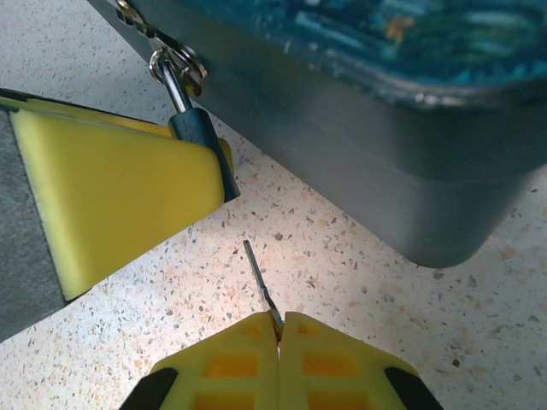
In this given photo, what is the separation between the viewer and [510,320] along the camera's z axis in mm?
99

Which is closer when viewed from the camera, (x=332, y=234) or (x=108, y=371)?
(x=332, y=234)

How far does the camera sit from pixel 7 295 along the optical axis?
60 mm

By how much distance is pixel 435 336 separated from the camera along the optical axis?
10.8 centimetres

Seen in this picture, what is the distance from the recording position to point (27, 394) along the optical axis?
0.210 meters

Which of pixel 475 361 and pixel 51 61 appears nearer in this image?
pixel 475 361

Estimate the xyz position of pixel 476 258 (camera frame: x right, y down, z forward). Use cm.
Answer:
(6.5, 1.6, 10.6)

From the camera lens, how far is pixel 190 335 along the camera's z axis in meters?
0.157

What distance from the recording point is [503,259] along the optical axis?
0.103 metres

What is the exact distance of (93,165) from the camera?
60 millimetres

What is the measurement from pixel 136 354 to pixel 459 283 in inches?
6.08

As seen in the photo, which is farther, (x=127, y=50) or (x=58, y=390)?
(x=127, y=50)

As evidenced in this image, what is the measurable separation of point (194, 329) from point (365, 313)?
8.1cm

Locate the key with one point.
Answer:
[259, 278]

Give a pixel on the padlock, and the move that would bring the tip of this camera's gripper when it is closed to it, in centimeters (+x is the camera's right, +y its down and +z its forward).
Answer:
[201,137], offset (-1.9, -5.2, -1.1)

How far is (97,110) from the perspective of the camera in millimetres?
107

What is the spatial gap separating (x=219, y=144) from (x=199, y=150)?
1.1 cm

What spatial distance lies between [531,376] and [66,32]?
370 millimetres

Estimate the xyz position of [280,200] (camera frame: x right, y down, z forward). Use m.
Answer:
(0.003, -0.004, 0.146)
